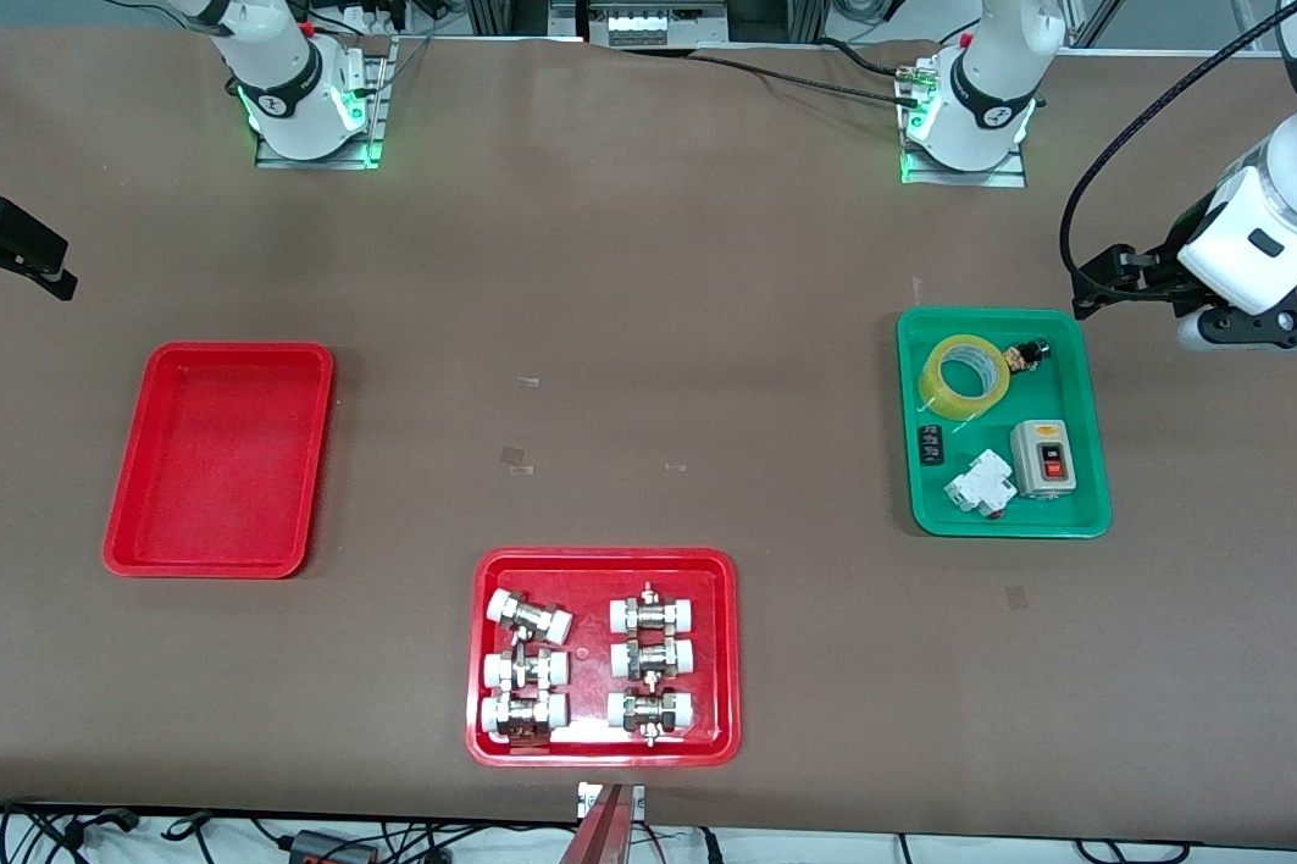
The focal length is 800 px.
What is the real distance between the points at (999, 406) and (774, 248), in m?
0.40
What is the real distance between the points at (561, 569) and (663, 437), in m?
0.23
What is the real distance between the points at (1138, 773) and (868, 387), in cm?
58.6
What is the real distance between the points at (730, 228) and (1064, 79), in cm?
63.6
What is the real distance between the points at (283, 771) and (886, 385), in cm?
94.4
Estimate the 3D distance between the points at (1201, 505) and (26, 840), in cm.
155.5
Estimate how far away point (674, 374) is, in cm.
115.1
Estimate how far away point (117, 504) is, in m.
1.07
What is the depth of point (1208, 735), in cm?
99.2
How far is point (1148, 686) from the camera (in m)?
1.01
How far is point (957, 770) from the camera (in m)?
0.98
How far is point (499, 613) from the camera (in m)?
0.99
